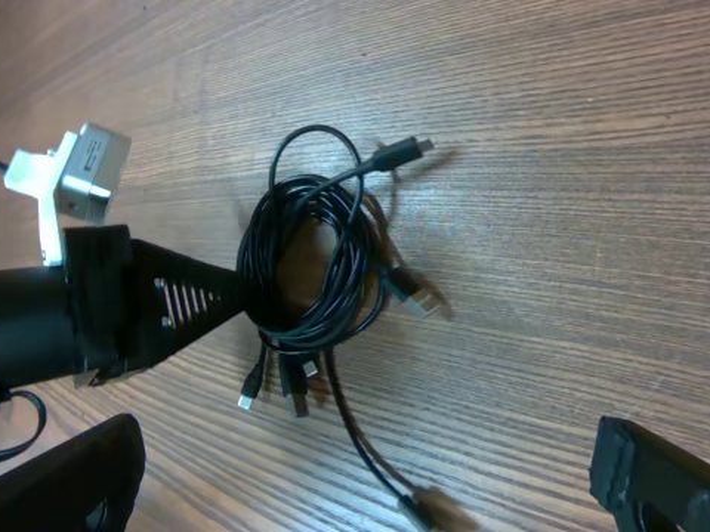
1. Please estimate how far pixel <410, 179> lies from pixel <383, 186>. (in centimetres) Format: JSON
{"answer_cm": 1.7}
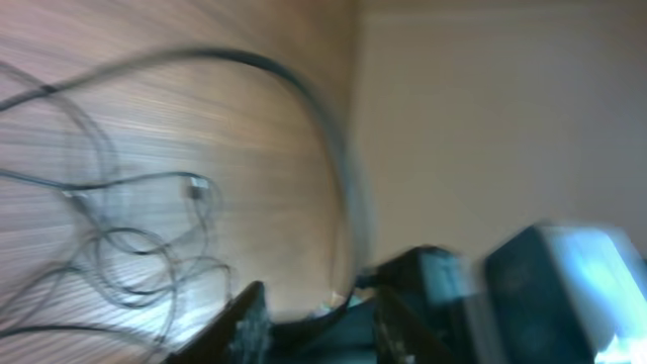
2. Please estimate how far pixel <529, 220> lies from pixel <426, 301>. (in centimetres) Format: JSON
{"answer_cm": 76.3}
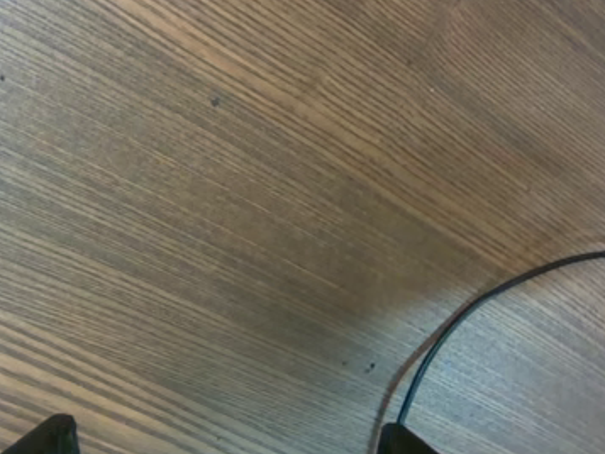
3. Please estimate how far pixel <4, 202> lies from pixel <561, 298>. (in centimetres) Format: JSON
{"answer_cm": 27.0}
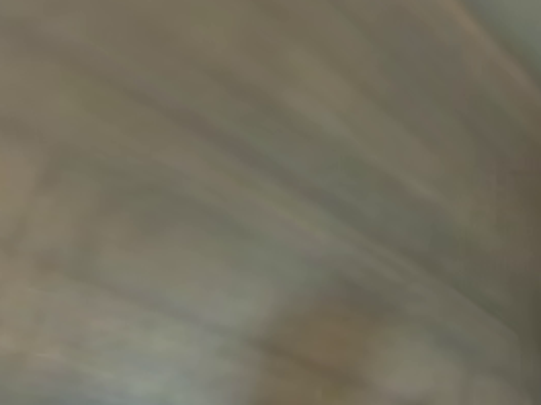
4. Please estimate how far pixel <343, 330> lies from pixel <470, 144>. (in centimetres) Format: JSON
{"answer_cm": 21.5}
